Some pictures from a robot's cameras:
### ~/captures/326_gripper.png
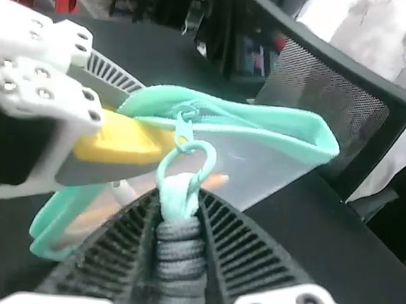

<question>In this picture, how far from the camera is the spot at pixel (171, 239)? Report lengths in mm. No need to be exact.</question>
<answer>108</answer>
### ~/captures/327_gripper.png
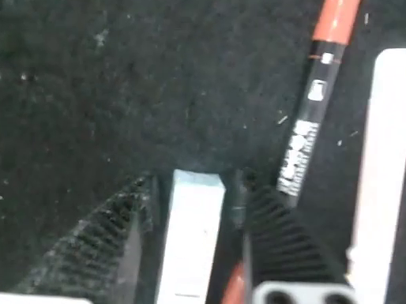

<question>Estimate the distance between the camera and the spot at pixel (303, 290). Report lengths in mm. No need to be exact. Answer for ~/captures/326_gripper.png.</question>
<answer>76</answer>
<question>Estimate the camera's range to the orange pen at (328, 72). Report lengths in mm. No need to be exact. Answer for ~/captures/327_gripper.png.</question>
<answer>116</answer>
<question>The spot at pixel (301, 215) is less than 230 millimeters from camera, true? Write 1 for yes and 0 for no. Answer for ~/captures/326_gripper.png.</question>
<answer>0</answer>
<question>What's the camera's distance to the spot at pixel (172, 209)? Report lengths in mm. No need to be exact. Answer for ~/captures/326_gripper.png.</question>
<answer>116</answer>
